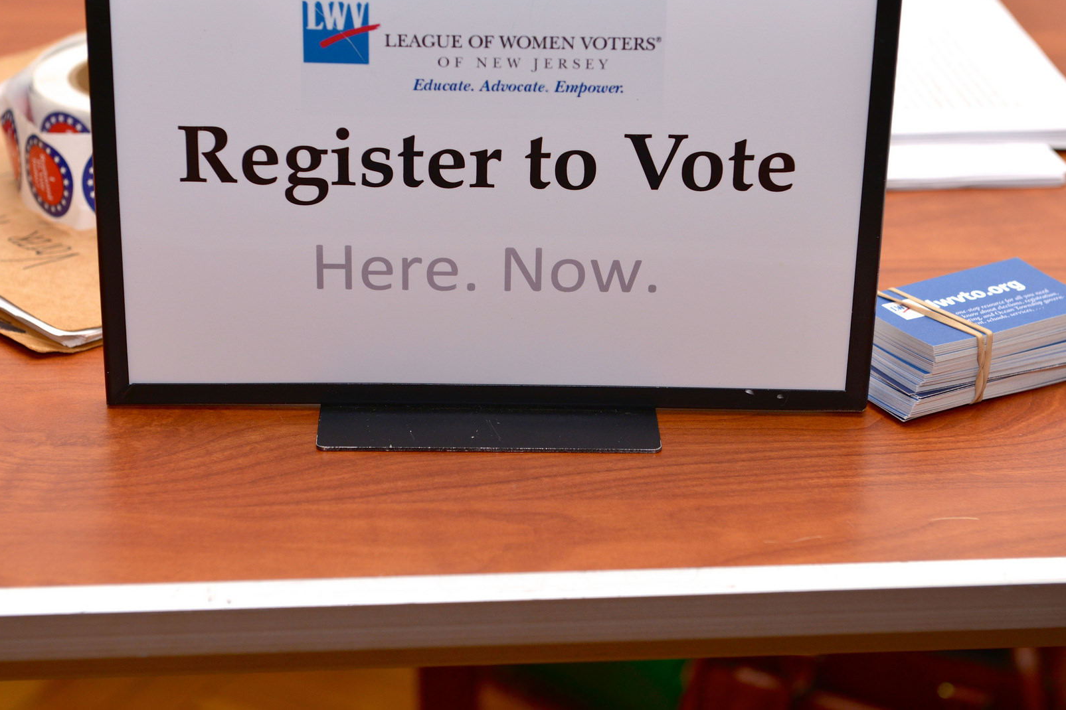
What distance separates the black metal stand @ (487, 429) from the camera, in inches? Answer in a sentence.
The black metal stand @ (487, 429) sits 29.6in from the camera.
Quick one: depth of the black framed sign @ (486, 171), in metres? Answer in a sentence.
The camera is separated from the black framed sign @ (486, 171) by 0.728m.
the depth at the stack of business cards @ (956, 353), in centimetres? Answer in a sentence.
The stack of business cards @ (956, 353) sits 75.2cm from the camera.
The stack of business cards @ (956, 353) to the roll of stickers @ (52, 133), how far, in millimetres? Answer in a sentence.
The vector from the stack of business cards @ (956, 353) to the roll of stickers @ (52, 133) has a length of 416mm.
